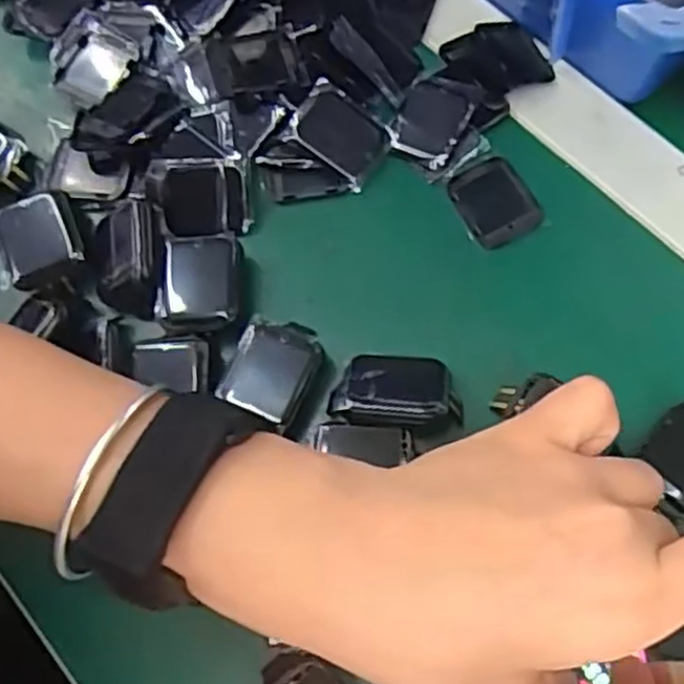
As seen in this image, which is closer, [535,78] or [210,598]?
[210,598]

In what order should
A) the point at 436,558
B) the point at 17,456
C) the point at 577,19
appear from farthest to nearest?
1. the point at 577,19
2. the point at 17,456
3. the point at 436,558

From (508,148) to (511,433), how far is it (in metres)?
0.168

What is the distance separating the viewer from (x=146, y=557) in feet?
0.662

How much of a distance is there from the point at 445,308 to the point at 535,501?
0.142 m

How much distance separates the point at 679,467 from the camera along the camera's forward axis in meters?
0.296

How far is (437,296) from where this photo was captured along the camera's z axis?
13.40 inches

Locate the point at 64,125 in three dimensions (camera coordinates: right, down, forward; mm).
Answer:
(-132, -106, 369)

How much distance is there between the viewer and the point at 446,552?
0.201m

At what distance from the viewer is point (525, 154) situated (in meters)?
0.347

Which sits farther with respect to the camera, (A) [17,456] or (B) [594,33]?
(B) [594,33]

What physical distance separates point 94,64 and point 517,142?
0.209m

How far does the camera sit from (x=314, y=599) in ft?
0.653

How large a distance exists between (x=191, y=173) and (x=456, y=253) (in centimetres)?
12.7

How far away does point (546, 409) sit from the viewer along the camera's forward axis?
234 millimetres

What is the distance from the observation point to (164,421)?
225 mm

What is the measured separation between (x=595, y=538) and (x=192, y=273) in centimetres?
20.4

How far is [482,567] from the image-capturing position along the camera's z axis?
0.657 ft

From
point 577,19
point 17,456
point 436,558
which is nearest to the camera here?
point 436,558

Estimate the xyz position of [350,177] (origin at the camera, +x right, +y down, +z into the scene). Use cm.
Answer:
(0.6, -7.8, 34.9)

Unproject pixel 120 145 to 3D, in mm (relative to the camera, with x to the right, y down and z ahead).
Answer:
(-101, -92, 351)
